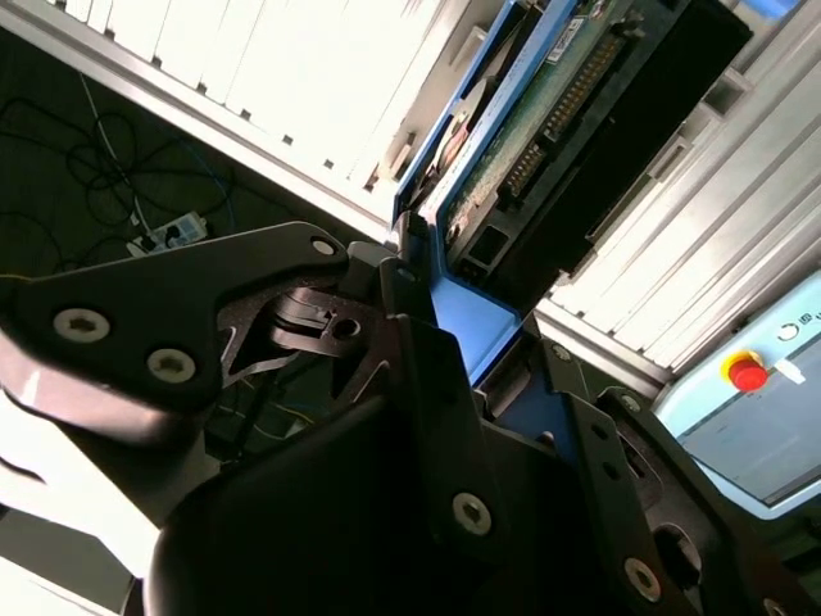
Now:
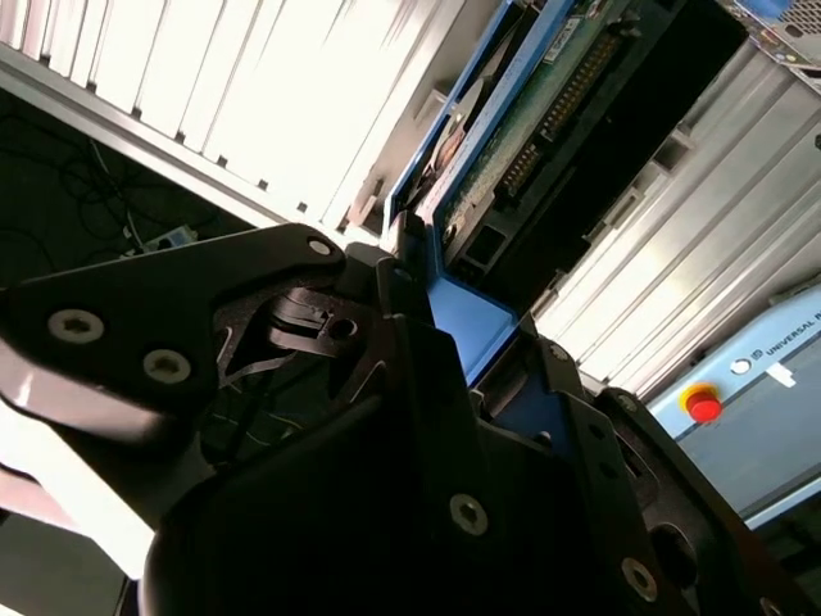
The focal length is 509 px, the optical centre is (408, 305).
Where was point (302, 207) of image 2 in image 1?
[328, 164]
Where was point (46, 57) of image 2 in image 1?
[62, 2]
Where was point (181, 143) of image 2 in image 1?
[203, 93]
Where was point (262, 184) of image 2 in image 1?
[287, 139]
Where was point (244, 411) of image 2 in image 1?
[252, 402]
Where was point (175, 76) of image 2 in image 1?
[197, 21]
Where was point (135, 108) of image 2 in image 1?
[155, 57]
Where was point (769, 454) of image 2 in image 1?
[812, 428]
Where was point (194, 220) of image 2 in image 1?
[202, 206]
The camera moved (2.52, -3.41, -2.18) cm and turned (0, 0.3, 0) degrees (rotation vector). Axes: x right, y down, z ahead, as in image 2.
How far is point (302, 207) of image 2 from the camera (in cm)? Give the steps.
Same point in image 1: (328, 164)
Lens distortion: small
Corrected for the turn = (328, 164) rotated by (0, -0.3, 0) degrees = (325, 164)
Parallax in y = 164 − 207 = -43 px
Pixels from centre = 164 − 305 = -141 px
Depth = (focal length × move down − pixels from centre × move ahead) ÷ parallax = (509 × (-3.41) − (-141) × (-2.18)) ÷ (-43) = (-1735.69 − 307.38) ÷ (-43) = -2043.07 ÷ (-43) = 47.5 cm
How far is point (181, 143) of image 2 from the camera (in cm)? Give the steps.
Same point in image 1: (203, 93)
Lens distortion: small
Corrected for the turn = (203, 93) rotated by (0, -0.3, 0) degrees = (200, 93)
Parallax in y = 93 − 143 = -50 px
Pixels from centre = 93 − 305 = -212 px
Depth = (focal length × move down − pixels from centre × move ahead) ÷ parallax = (509 × (-3.41) − (-212) × (-2.18)) ÷ (-50) = (-1735.69 − 462.16) ÷ (-50) = -2197.85 ÷ (-50) = 44.0 cm
